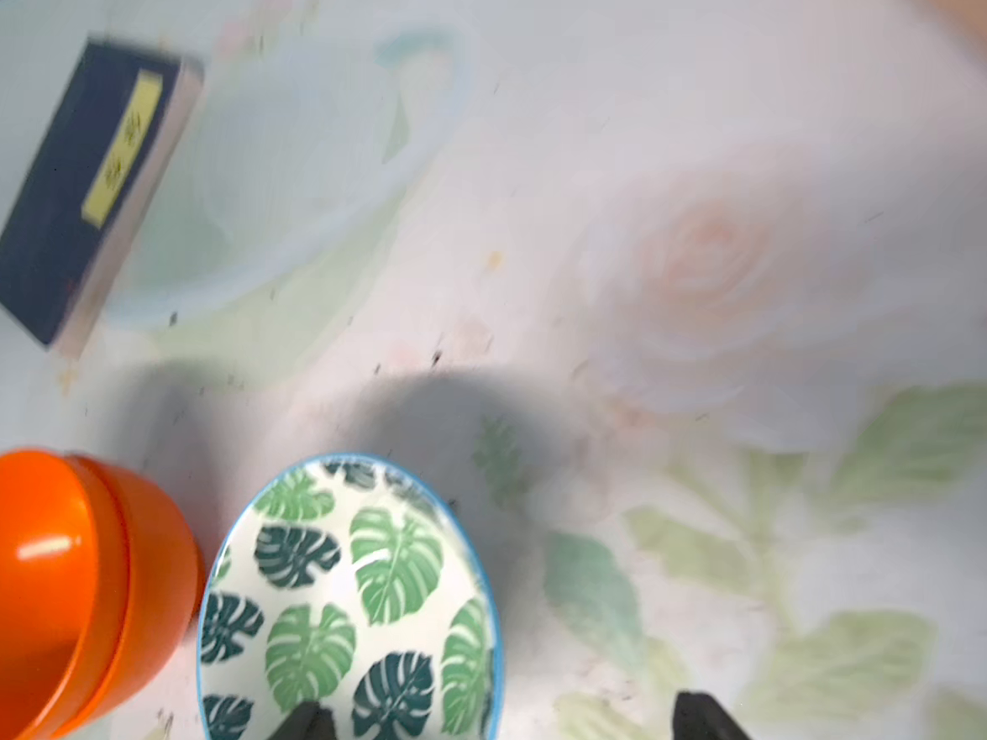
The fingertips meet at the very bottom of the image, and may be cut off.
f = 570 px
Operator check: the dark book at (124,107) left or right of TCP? left
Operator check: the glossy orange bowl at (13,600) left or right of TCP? left
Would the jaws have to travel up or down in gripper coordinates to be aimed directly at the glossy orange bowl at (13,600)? down
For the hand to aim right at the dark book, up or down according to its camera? up
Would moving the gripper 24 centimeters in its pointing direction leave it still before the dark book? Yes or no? yes
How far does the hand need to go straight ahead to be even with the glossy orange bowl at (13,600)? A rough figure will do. 13 centimeters
